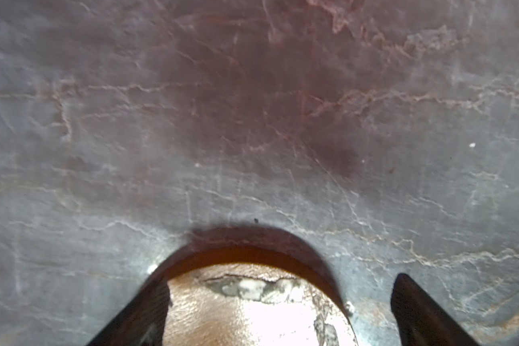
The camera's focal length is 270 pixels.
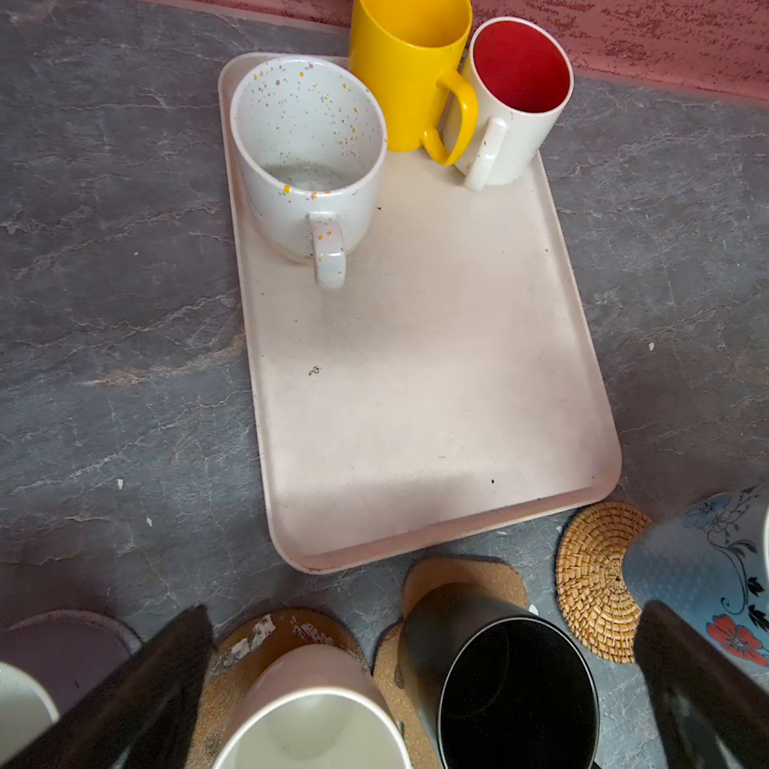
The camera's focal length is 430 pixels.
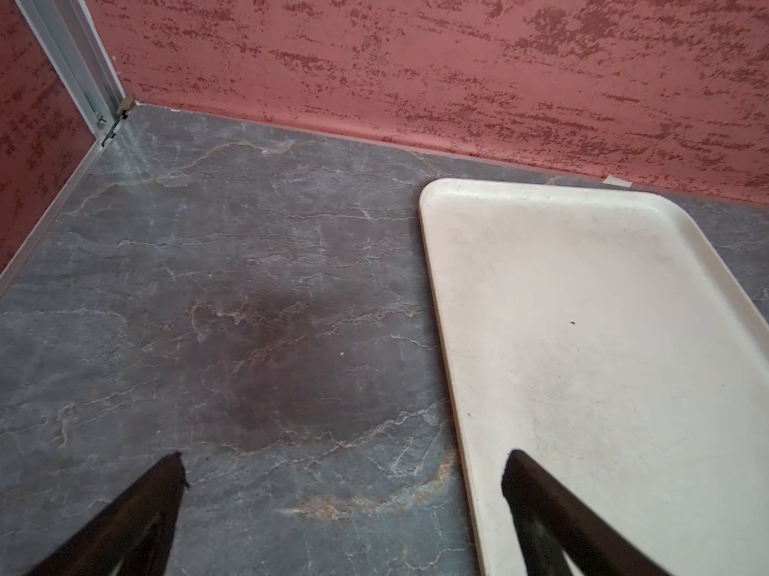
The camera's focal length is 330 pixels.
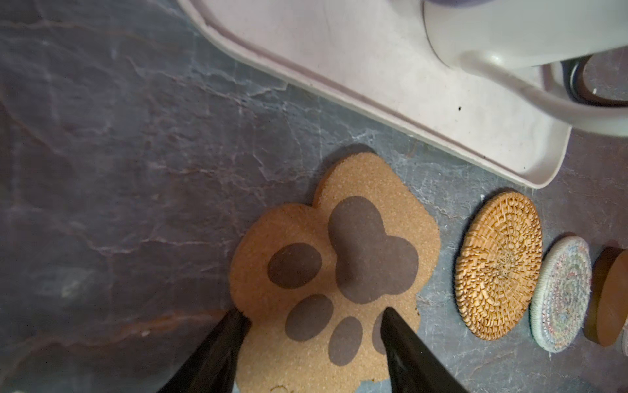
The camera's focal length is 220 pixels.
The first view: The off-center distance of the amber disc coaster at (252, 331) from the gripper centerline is 0.4 inches to the left.
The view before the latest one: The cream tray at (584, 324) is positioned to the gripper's right.
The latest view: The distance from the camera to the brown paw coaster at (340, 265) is 4.3 inches.
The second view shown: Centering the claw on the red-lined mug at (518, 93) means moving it 3.4 inches to the right and 5.0 inches up.
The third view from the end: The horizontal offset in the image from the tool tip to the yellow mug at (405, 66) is 0.3 inches to the left.
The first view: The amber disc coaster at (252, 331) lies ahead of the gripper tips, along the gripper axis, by 0.2 inches.
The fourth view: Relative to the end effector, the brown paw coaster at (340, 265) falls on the right.
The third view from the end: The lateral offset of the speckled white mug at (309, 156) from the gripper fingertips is 3.3 inches to the left.
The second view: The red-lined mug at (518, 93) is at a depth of 14.5 inches.
